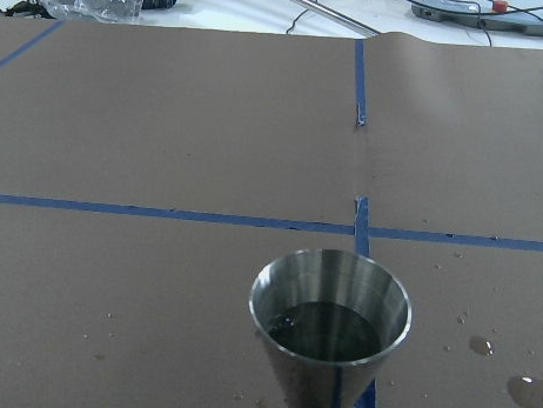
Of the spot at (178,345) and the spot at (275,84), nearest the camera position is the spot at (178,345).
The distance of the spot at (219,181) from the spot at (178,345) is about 6.3 in.
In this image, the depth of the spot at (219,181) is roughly 16.8 in.
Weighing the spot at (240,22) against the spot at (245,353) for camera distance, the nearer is the spot at (245,353).
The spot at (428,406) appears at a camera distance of 10.5 in.
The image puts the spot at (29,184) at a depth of 16.6 in.
